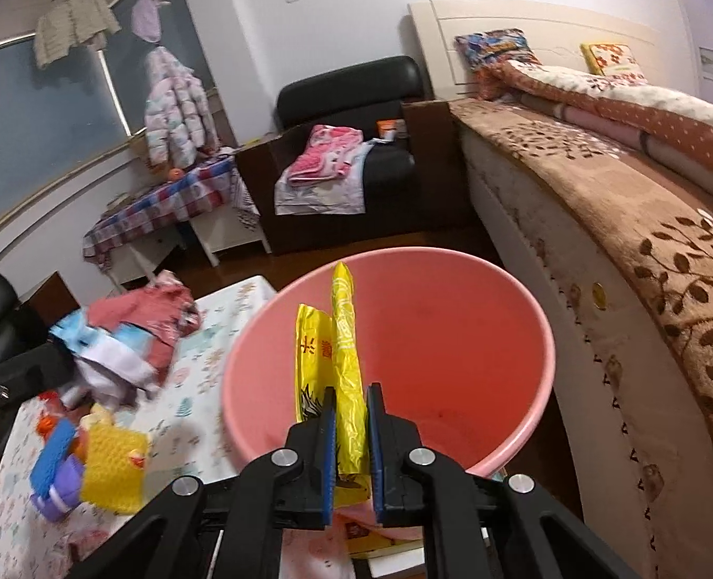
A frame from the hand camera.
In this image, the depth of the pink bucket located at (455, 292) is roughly 271 mm.
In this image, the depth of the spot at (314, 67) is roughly 1565 mm.
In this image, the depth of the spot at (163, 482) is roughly 185 mm.
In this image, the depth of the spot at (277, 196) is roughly 1285 mm.
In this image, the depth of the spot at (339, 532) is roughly 247 mm.
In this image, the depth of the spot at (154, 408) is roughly 253 mm.
